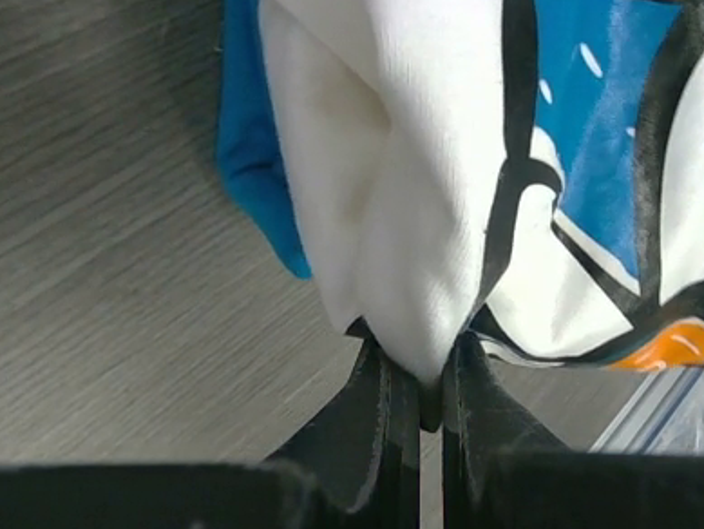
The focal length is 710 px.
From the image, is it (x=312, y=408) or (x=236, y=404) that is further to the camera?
(x=312, y=408)

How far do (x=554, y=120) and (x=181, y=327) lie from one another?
0.455 ft

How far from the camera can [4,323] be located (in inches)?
7.23

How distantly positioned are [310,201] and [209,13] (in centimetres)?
9.1

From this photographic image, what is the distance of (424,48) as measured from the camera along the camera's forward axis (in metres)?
0.10

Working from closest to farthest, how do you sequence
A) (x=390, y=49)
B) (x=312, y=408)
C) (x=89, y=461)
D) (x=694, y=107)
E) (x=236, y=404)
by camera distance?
(x=390, y=49)
(x=694, y=107)
(x=89, y=461)
(x=236, y=404)
(x=312, y=408)

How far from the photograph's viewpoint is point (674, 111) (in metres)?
0.12

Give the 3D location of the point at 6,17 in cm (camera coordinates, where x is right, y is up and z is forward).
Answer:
(-7.5, 5.4, 16.4)

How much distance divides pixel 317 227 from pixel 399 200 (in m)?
0.02

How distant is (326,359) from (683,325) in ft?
0.46

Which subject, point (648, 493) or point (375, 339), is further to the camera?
point (375, 339)

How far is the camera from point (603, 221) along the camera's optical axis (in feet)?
0.41

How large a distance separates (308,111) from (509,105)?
3.7 cm

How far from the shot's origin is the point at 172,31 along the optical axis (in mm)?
189

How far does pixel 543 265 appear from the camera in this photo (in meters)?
0.12

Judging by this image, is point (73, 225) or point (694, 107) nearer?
point (694, 107)

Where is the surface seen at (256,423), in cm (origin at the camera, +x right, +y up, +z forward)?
(-3.1, -5.3, 24.6)

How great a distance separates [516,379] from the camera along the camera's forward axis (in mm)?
351

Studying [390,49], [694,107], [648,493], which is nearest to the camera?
[648,493]

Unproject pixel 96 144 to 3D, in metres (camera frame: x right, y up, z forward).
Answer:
(-0.063, 0.030, 0.185)

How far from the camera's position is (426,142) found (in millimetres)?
102

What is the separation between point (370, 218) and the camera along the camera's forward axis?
0.12 meters

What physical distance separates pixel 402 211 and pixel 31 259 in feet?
0.37
